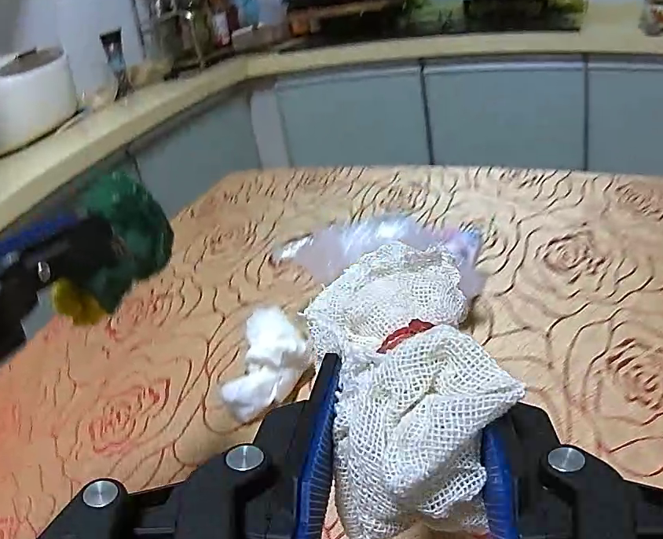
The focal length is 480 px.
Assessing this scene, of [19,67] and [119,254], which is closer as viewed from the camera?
[119,254]

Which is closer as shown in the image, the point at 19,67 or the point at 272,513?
the point at 272,513

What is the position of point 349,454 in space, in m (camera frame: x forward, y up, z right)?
(0.099, -0.040, 0.003)

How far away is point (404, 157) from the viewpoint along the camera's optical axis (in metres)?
1.108

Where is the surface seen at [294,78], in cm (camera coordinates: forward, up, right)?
(109.0, 45.1, -9.7)

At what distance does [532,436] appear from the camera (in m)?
0.084

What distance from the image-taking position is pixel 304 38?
51.86 inches

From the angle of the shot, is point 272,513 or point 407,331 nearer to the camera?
point 272,513

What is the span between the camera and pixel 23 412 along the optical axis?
13.55 inches

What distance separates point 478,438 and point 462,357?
0.059 feet

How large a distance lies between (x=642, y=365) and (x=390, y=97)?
904mm

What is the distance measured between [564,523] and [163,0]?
1512 millimetres

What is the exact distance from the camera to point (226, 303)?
427 mm

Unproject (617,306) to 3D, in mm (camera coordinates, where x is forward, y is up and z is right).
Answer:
(312, -29, 209)

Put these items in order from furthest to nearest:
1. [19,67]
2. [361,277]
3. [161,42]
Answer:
[161,42] > [19,67] > [361,277]

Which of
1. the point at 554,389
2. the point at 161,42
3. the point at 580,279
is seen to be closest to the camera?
the point at 554,389

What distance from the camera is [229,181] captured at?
695 mm

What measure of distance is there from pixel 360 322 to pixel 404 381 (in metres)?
0.026

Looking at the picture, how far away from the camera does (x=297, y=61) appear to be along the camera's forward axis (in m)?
1.062

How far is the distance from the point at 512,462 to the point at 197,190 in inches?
38.77

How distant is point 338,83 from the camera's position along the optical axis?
41.73 inches

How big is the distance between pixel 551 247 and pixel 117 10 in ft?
4.296

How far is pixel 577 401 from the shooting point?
254 mm
